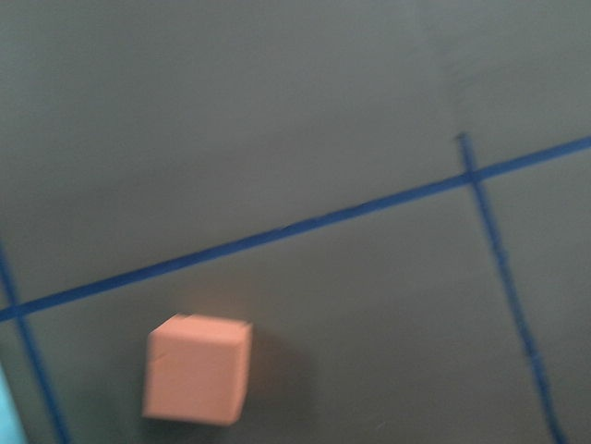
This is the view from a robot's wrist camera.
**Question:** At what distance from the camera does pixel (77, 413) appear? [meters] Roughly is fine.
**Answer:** 0.36 m.

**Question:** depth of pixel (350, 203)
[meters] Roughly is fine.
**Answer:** 0.36 m.

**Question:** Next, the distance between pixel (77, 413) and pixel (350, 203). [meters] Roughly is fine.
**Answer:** 0.29 m.

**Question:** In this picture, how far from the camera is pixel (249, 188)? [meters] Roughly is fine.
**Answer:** 0.35 m.

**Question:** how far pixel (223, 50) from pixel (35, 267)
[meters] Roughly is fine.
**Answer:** 0.24 m.

